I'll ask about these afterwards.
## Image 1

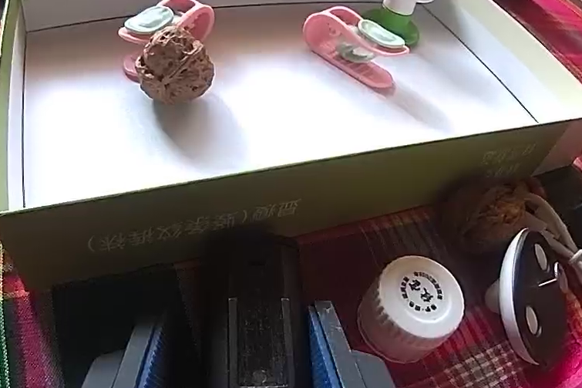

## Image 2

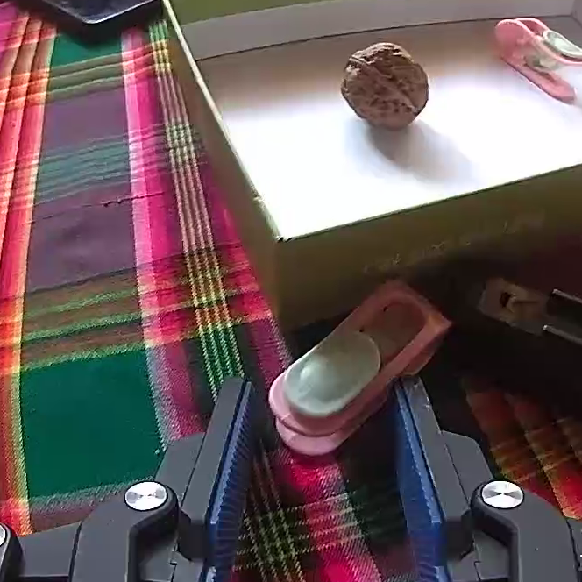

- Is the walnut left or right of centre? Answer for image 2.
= right
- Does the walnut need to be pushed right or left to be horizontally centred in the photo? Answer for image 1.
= right
